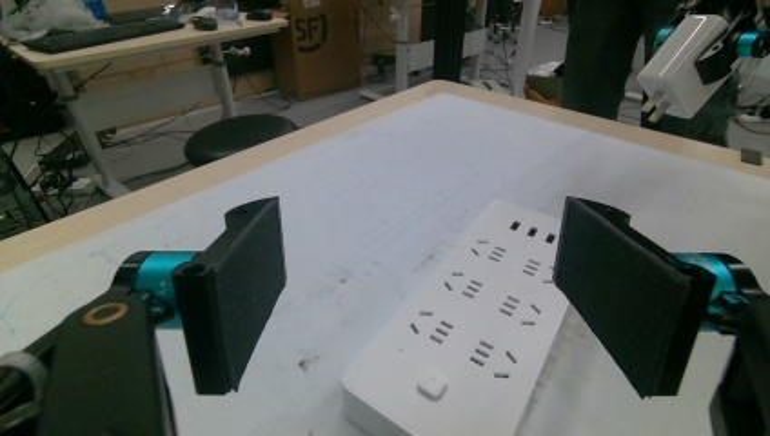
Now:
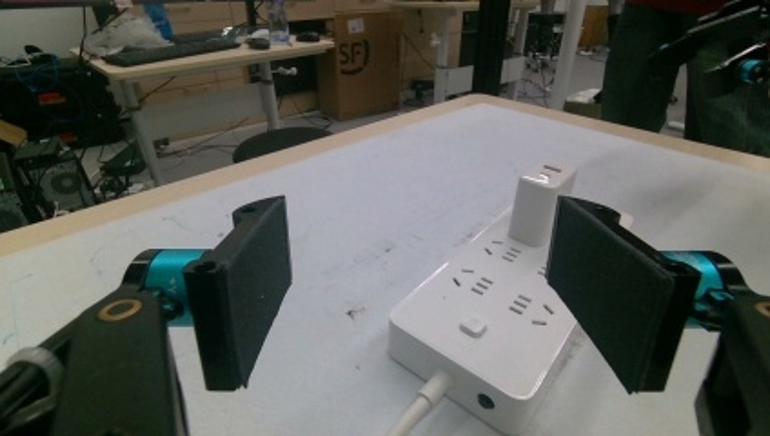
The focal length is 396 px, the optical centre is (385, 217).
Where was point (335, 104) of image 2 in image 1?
[294, 83]
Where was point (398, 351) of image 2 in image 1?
[353, 415]
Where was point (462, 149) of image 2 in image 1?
[421, 150]
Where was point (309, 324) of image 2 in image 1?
[257, 381]
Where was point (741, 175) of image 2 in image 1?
[697, 169]
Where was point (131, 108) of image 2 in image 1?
[66, 97]
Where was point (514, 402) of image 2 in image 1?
out of view
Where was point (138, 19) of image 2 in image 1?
out of view
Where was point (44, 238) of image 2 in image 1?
out of view
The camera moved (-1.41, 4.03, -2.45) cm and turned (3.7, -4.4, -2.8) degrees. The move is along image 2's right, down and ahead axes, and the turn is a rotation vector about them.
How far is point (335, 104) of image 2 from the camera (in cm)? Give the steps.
Match in image 1: (294, 83)
Lens distortion: small
Without the rotation = (294, 83) rotated by (-3.7, 4.4, 2.8) degrees = (333, 109)
Parallax in y = 109 - 104 = 5 px, too small to triangulate
Estimated depth ≈ 267.2 cm
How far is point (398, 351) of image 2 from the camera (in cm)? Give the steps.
Match in image 1: (353, 415)
Lens distortion: small
Without the rotation = (353, 415) rotated by (-3.7, 4.4, 2.8) degrees = (372, 446)
Parallax in y = 446 - 351 = 95 px
Pixels from centre = 446 - 217 = 229 px
Depth = (focal length · move down - pixels from centre · move ahead) / parallax = (396 · 4.03 - 229 · (-2.45)) / 95 = (1595.88 - (-561.05)) / 95 = 2156.93 / 95 = 22.7 cm
